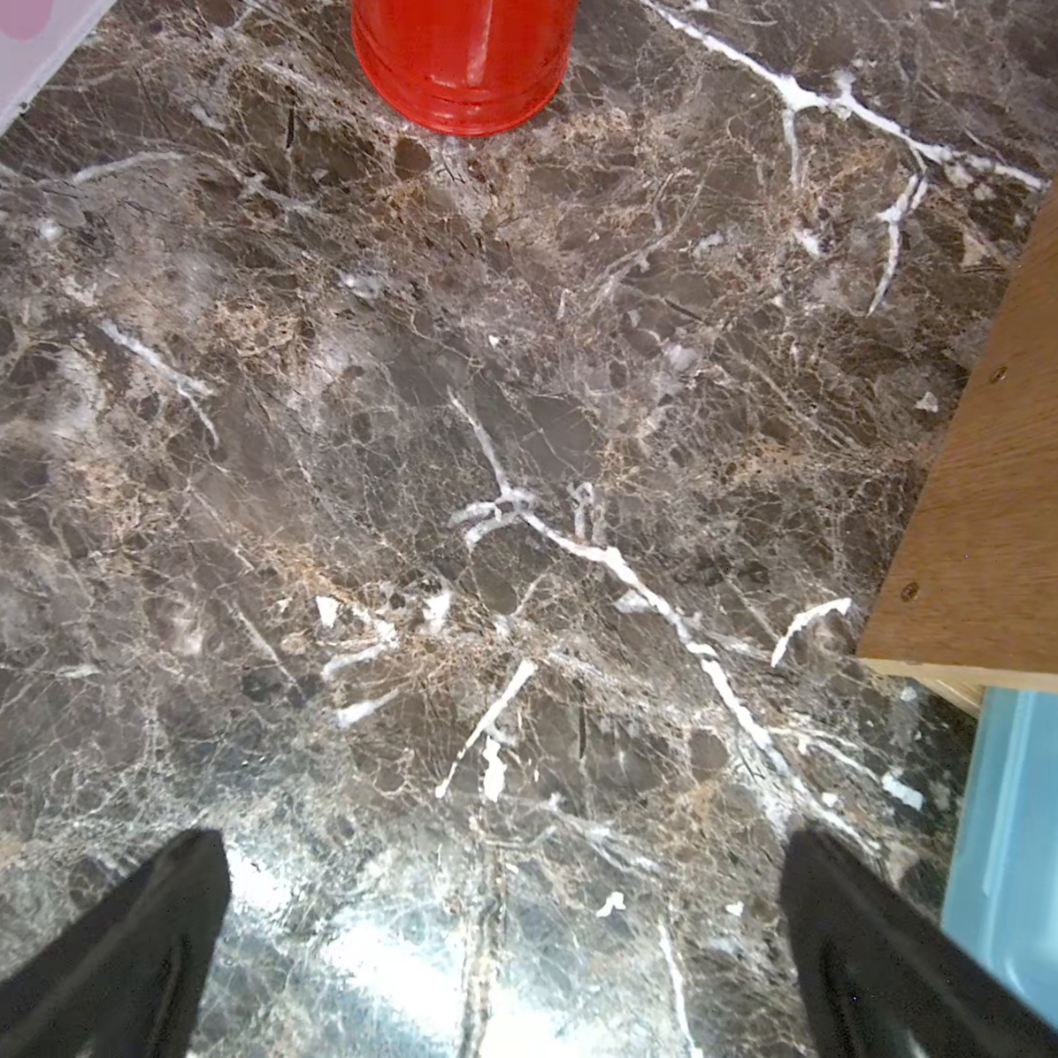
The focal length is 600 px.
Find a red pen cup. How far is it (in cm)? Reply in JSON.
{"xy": [464, 60], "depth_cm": 21.8}
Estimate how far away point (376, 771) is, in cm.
21.1
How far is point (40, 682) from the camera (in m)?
0.204
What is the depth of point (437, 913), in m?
0.206
